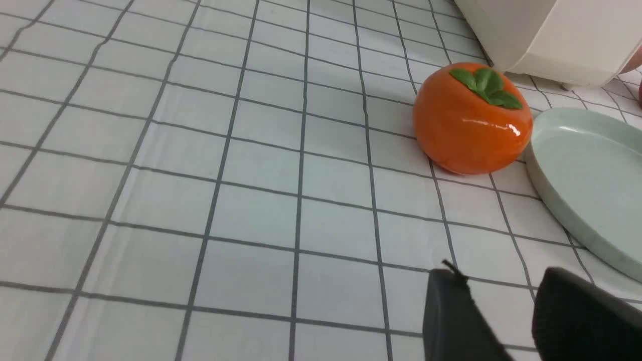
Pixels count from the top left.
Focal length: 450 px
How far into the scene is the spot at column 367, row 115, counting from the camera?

0.341 metres or so.

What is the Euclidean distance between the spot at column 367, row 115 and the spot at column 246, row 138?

About 0.101 metres.

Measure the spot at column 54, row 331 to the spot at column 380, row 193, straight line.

Around 0.185 metres, point to point.

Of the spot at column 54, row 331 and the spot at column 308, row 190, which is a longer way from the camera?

the spot at column 308, row 190

